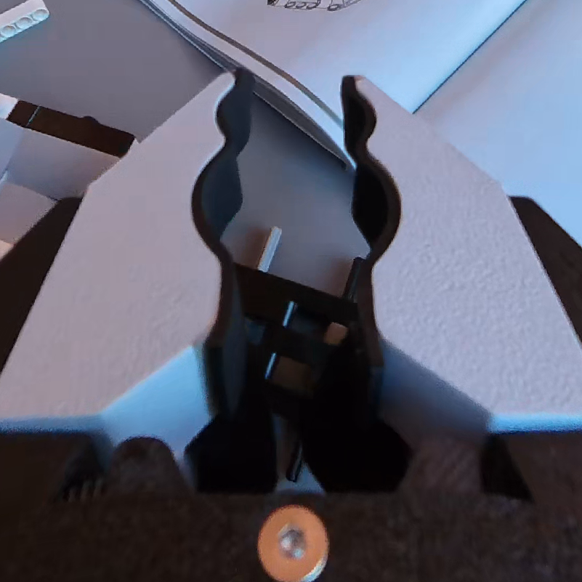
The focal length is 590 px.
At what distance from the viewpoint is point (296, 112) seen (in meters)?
0.208

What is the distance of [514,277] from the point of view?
3.20 inches

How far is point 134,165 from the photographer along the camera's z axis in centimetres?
10.0

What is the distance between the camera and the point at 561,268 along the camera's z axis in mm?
82

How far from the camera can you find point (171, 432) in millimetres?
77

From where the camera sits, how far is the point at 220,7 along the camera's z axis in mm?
233

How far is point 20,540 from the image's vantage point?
0.058m

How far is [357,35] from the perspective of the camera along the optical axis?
8.03 inches
